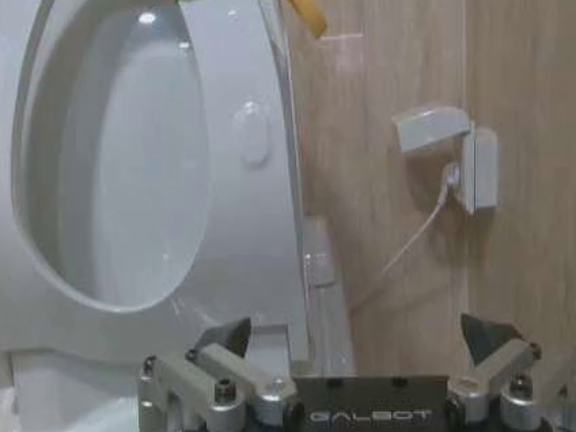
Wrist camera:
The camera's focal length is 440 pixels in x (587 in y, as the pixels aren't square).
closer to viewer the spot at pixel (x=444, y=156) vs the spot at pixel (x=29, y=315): The spot at pixel (x=29, y=315)
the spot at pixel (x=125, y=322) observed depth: 48.6 cm
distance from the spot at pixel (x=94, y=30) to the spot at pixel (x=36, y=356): 28.0 cm
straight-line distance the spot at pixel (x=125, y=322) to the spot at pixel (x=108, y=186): 13.2 cm
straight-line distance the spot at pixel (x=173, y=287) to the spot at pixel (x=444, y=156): 48.9 cm
